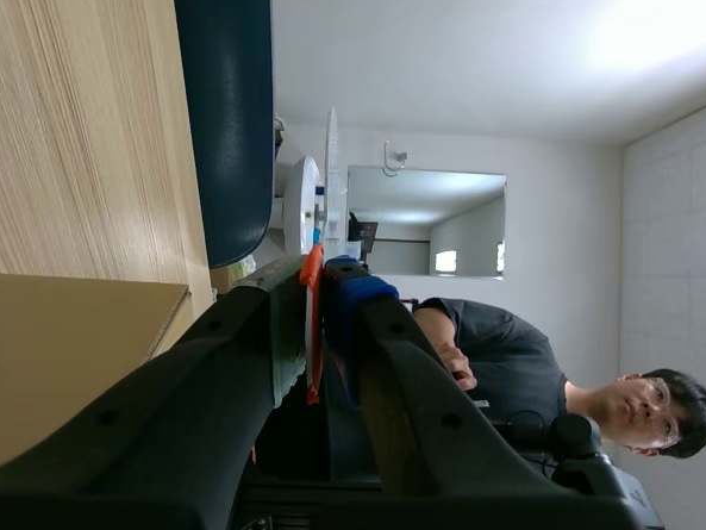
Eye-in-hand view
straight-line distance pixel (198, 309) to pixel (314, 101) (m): 2.03
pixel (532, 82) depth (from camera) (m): 2.05
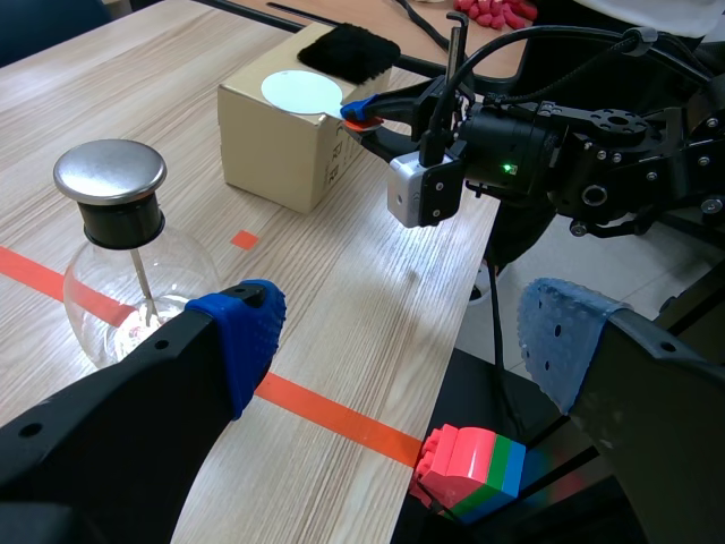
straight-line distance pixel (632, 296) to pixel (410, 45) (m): 1.17
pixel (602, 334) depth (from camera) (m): 0.10
